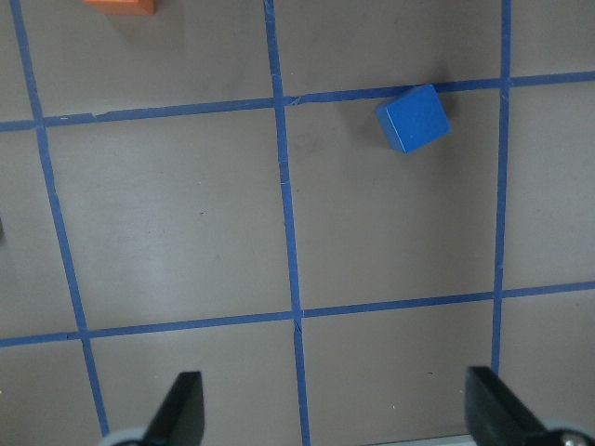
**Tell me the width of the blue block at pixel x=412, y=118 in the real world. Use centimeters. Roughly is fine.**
6 cm

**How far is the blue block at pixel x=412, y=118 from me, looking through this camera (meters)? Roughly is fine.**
0.40 m

